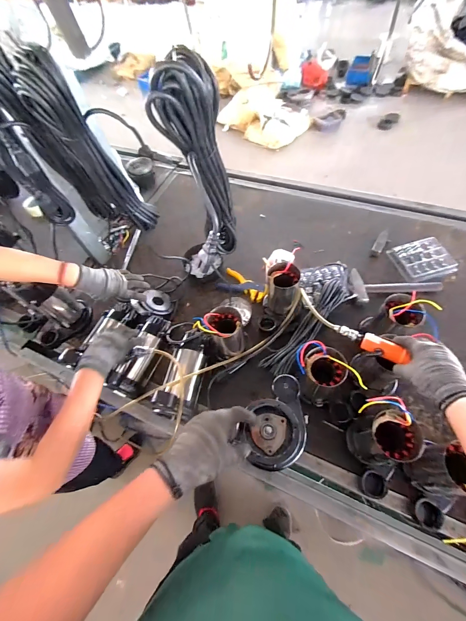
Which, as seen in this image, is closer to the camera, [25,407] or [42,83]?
[42,83]

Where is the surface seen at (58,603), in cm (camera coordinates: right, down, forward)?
(-19.0, 31.9, 29.6)

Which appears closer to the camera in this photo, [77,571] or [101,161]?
[77,571]

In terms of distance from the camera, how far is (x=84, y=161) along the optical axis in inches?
19.04

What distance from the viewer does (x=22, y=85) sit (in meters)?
0.381

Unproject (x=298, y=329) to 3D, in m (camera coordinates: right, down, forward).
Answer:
(0.189, 0.055, 0.785)

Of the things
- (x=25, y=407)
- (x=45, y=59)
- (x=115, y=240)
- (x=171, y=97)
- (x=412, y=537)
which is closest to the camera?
(x=171, y=97)

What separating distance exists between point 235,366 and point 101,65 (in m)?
0.973

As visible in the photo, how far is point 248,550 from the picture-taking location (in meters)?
0.380

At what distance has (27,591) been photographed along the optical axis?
11.14 inches

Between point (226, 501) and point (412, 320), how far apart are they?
1187mm

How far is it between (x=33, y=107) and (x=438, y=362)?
0.767 meters

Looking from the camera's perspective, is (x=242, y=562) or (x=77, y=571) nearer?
(x=77, y=571)

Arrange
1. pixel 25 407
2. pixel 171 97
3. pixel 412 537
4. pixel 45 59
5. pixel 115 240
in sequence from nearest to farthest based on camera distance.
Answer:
pixel 171 97, pixel 45 59, pixel 412 537, pixel 25 407, pixel 115 240

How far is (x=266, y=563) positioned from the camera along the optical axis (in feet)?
1.190

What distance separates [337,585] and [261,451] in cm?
112.1

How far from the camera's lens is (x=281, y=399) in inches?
20.56

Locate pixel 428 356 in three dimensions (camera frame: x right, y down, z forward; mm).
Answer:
(343, 81, 479)

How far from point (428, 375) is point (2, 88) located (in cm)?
81.8

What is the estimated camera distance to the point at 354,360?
724 mm

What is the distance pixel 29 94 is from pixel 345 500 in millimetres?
958

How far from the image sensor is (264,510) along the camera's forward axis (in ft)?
4.158

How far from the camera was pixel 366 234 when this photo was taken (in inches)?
40.83
